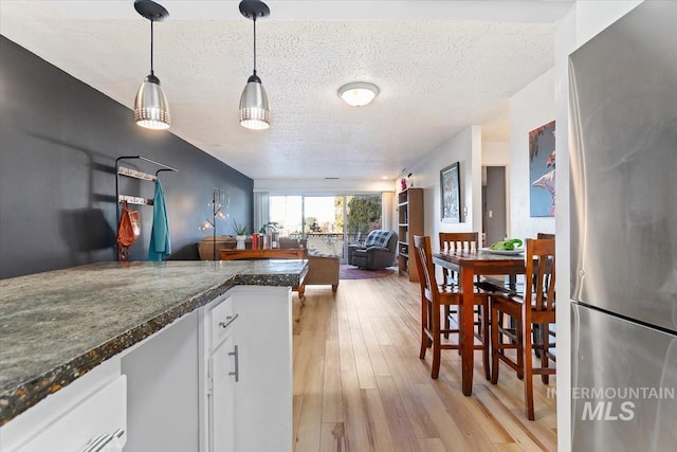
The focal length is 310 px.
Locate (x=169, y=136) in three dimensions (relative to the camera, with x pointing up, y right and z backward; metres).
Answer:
(1.15, -2.16, -4.00)

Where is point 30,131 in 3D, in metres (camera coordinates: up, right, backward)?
(0.62, -2.04, -2.06)

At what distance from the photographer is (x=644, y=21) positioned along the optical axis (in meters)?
0.85

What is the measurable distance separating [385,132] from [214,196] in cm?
325

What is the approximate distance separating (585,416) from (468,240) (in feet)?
7.50

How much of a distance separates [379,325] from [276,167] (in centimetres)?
445

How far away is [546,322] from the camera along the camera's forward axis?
1812 millimetres

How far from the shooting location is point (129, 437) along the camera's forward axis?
1075 mm

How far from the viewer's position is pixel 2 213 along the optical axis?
74.3 inches

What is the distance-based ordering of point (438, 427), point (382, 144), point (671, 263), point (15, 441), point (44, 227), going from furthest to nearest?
point (382, 144)
point (44, 227)
point (438, 427)
point (671, 263)
point (15, 441)

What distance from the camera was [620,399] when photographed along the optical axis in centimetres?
95

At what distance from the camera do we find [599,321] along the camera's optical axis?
103cm

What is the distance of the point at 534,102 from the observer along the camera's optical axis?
2711 millimetres

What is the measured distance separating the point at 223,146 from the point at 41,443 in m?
4.86

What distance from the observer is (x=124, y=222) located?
2.68 metres

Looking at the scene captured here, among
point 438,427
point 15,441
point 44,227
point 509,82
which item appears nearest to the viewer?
point 15,441

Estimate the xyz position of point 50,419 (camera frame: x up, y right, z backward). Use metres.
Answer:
(-0.32, -0.47, -0.51)

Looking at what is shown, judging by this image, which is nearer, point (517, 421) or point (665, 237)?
point (665, 237)

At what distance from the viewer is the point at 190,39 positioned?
6.62 feet

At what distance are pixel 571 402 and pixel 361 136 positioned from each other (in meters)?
3.69

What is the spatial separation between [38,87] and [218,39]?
131 centimetres

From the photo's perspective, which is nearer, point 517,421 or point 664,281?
point 664,281
